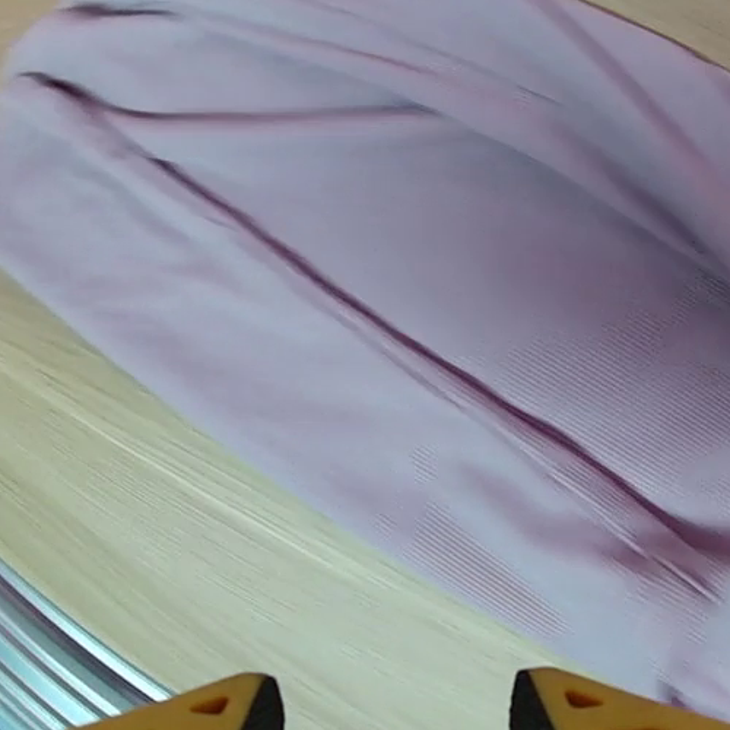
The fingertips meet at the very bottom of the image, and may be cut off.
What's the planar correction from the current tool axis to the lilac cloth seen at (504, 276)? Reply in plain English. Centering the claw on the lilac cloth seen at (504, 276) means moving it 3.4 cm to the right and 3.0 cm up.
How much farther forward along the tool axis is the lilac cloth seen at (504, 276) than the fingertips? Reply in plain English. The approach-axis offset between the TCP and the lilac cloth seen at (504, 276) is 13.2 cm.
